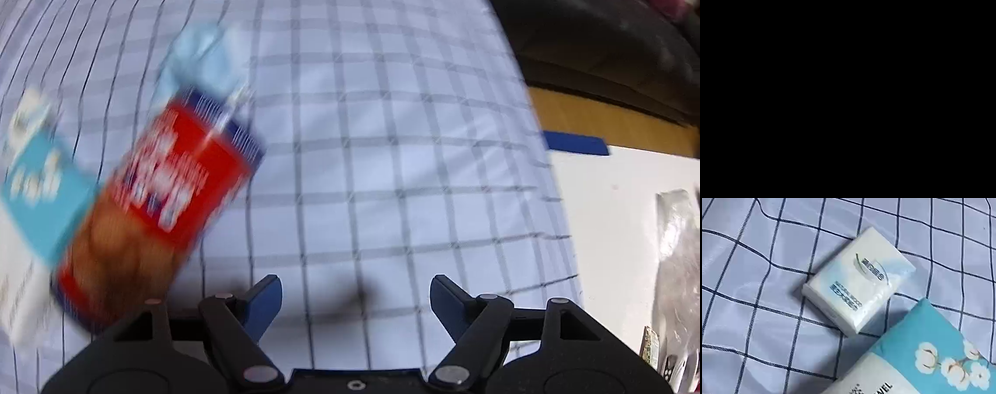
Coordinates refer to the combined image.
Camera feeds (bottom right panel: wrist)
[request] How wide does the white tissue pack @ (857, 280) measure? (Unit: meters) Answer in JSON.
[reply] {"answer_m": 0.050}
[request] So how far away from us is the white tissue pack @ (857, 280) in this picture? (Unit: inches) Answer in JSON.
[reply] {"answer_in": 9.1}
